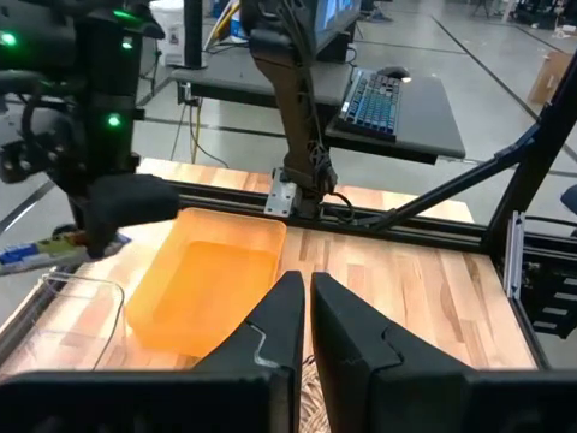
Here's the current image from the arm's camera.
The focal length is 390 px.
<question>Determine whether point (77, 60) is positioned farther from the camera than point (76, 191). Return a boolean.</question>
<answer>false</answer>
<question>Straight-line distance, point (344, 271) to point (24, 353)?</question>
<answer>about 49.3 centimeters</answer>
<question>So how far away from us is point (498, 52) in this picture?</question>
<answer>about 486.8 centimeters</answer>
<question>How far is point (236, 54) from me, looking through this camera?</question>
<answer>about 118.8 centimeters</answer>
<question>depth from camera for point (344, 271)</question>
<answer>about 68.4 centimeters</answer>
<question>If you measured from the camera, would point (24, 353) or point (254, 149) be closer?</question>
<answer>point (24, 353)</answer>
